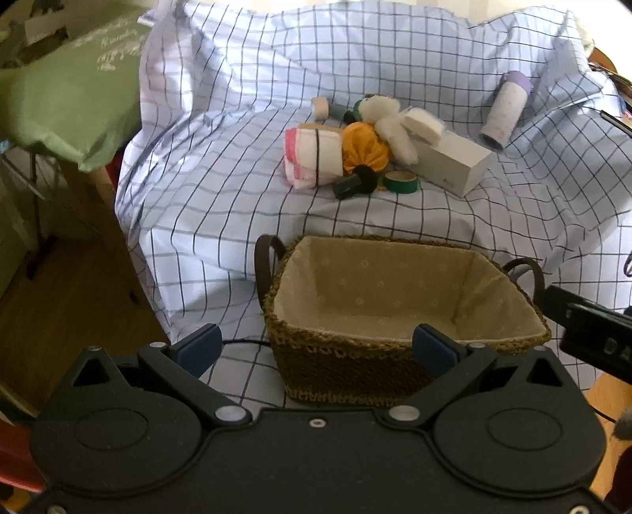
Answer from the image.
Give me the depth of the pink-and-white folded towel at column 312, row 158. Use cm. Round it. Tell me briefly. -> 34cm or so.
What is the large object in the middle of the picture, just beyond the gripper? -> It is a brown woven basket with a cream fabric lining and two handles.
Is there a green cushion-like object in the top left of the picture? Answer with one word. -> Yes
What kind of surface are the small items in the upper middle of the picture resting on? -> They are resting on a white cloth with a dark grid pattern.
The white plush toy at column 389, row 123 is how far from the camera in cm? Round it. Answer in a sentence. -> I'd say 35cm.
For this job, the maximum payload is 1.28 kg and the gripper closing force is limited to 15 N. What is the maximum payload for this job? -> The maximum payload for this job is 1.28 kg.
closest to cam between the orange fabric ball at column 363, row 146 and the spot at pixel column 84, row 359? Tell me briefly. -> The spot at pixel column 84, row 359, I think.
